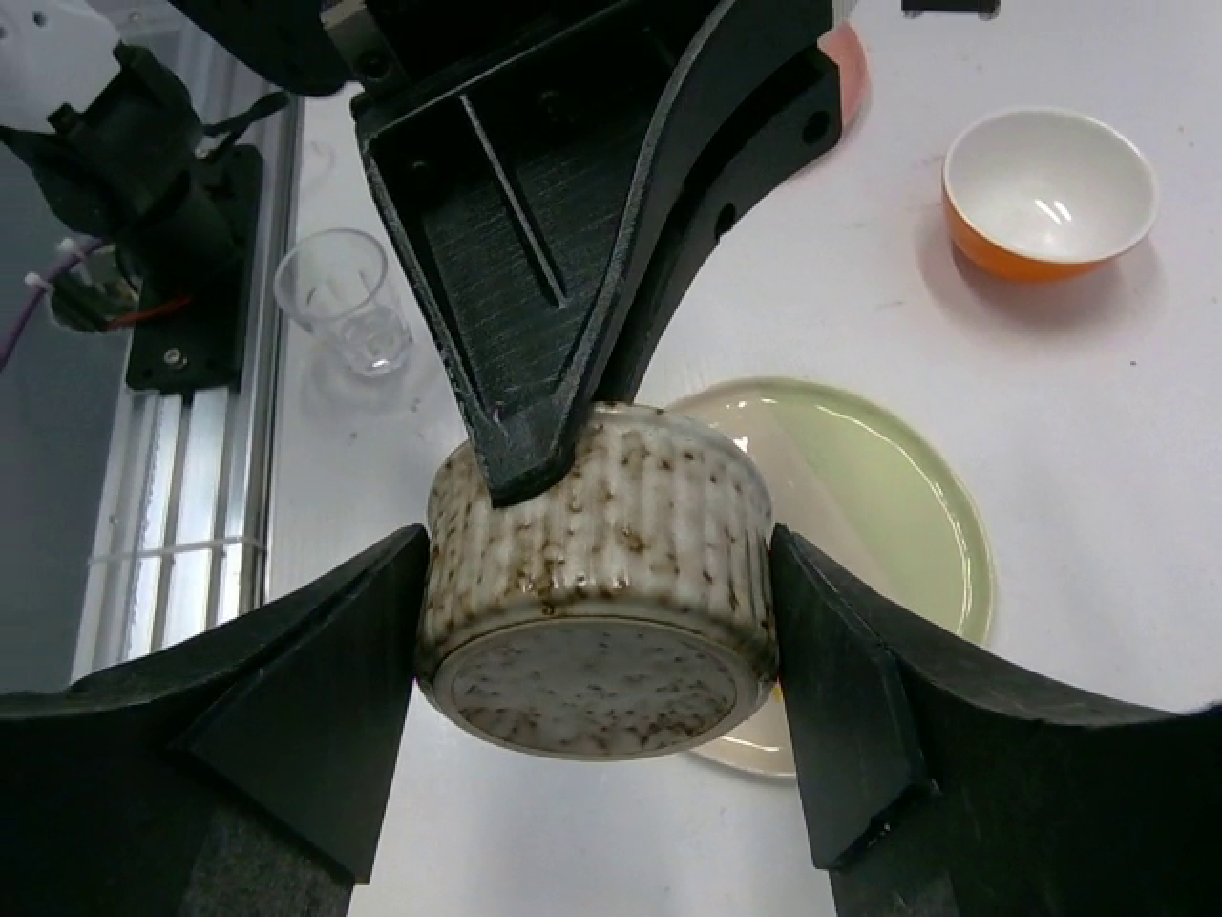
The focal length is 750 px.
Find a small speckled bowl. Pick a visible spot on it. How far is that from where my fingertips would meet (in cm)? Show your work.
Where the fingertips would meet: pixel (599, 547), depth ≈ 14.9 cm
Small speckled bowl: pixel (596, 625), depth ≈ 11.3 cm
Forward = object depth − fingertip depth = 11.3 − 14.9 = -3.6 cm
Right of the fingertips ≈ 0.1 cm
Down from the fingertips ≈ 0.7 cm
Straight-line distance = √(forward² + right² + down²) = √((-3.6)² + 0.1² + 0.7²) = 3.7 cm
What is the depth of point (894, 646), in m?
0.09
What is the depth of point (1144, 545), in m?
0.39
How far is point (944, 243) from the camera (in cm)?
47.6
